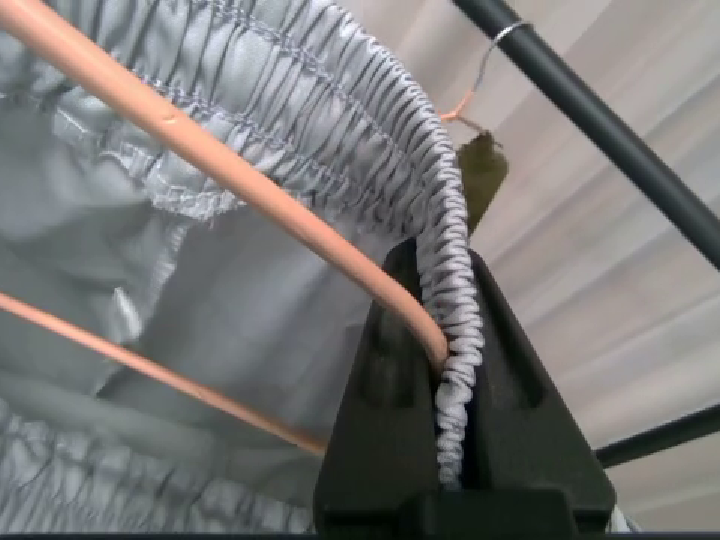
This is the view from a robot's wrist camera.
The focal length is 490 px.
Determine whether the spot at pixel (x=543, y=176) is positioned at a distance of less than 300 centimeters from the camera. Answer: yep
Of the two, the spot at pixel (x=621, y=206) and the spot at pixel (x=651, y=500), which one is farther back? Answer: spot at pixel (x=651, y=500)
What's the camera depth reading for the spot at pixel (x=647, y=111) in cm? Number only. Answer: 86.8
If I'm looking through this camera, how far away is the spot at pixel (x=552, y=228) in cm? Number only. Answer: 107.8
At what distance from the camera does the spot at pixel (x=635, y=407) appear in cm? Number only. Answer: 122.8
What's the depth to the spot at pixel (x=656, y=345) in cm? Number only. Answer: 110.8
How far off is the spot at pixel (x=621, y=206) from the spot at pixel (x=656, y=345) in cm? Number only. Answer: 37.6
